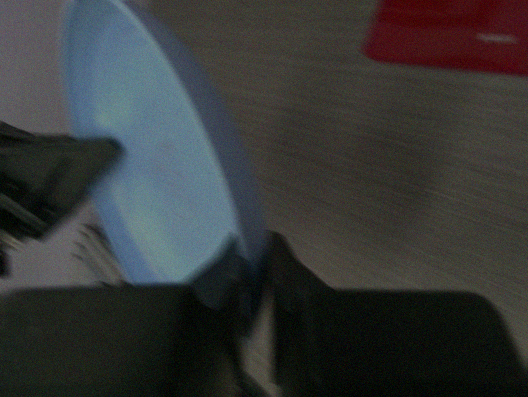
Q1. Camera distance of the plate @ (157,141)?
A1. 18.1 cm

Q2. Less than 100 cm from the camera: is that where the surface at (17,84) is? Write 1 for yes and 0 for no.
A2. 1

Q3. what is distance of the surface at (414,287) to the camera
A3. 28.6 cm

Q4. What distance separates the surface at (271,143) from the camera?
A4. 40.1 cm

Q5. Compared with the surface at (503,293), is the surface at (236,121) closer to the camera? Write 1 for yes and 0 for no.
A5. 0

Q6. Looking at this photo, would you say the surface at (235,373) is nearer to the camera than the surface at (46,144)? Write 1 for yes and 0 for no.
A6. 1

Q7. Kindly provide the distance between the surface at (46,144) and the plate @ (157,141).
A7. 10.7 cm

